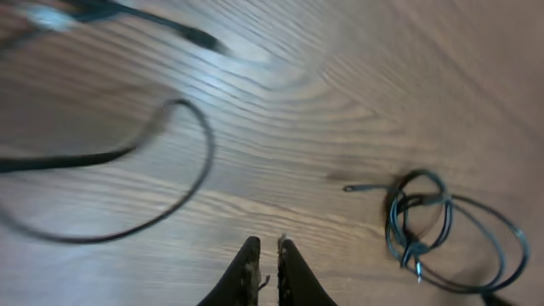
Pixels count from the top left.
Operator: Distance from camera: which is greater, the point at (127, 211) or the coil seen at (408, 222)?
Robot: the coil seen at (408, 222)
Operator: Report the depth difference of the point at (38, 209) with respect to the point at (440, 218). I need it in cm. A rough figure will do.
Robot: -22 centimetres
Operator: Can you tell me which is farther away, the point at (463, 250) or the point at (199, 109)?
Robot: the point at (463, 250)
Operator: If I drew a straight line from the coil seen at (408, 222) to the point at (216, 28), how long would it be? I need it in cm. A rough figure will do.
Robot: 34 centimetres
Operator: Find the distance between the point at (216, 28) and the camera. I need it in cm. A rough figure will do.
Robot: 19 centimetres
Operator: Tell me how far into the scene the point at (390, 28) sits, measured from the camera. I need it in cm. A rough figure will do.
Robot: 25 centimetres
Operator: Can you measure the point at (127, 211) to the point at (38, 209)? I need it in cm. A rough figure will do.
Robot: 5 centimetres
